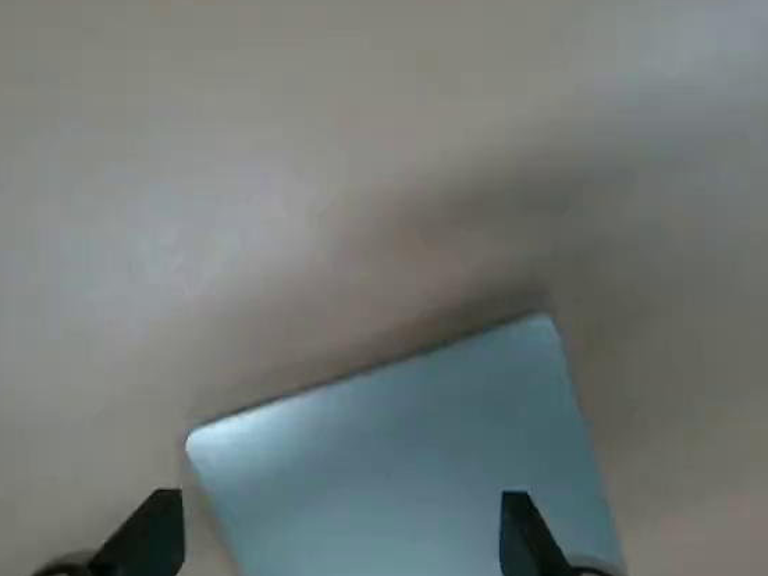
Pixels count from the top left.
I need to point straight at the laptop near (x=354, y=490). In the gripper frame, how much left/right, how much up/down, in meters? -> left: 0.01 meters, down: 0.06 meters
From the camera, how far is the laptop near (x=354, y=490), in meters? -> 0.31 meters
